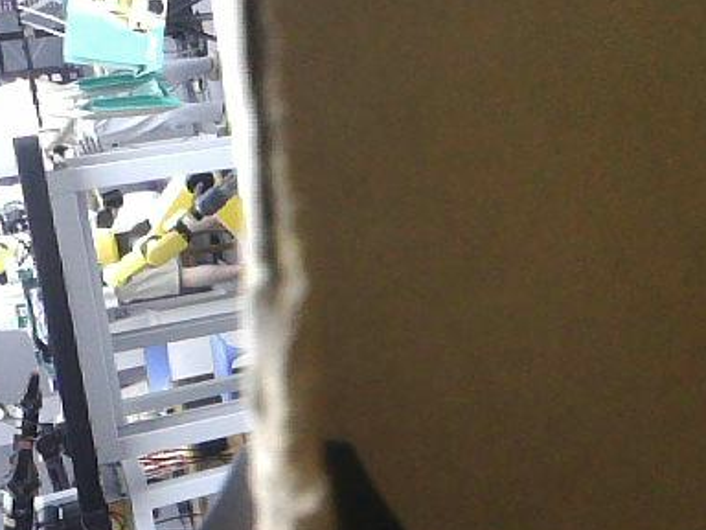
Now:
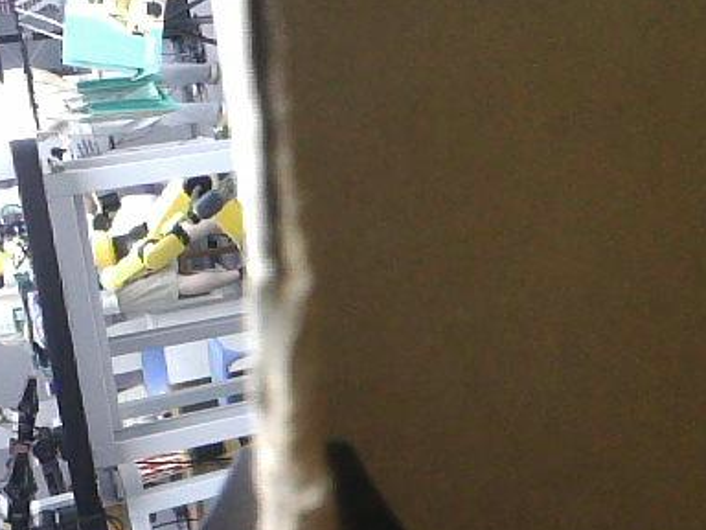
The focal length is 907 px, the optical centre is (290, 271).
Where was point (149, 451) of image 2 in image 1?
[152, 447]
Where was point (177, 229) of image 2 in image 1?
[179, 225]
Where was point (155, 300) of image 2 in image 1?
[157, 297]
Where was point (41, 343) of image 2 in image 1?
[44, 339]
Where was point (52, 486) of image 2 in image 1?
[55, 482]
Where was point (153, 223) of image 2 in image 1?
[156, 220]
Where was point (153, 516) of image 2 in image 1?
[156, 511]
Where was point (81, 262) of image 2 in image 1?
[84, 258]
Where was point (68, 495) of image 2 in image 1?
[72, 491]
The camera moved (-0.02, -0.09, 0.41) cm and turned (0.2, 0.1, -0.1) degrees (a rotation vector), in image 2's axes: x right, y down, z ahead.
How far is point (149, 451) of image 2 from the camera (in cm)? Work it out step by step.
In image 1: (152, 447)
Lens distortion: small
With the camera's turn undone = (152, 447) rotated by (-0.2, -0.1, 0.1) degrees = (150, 450)
Parallax in x = 150 - 149 = 1 px, too small to triangulate
Depth ~ 194.0 cm
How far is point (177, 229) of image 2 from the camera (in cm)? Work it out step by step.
In image 1: (179, 225)
Lens distortion: small
With the camera's turn undone = (179, 225) rotated by (-0.2, -0.1, 0.1) degrees = (177, 228)
Parallax in y = 228 - 229 = -1 px, too small to triangulate
Depth ~ 342.9 cm
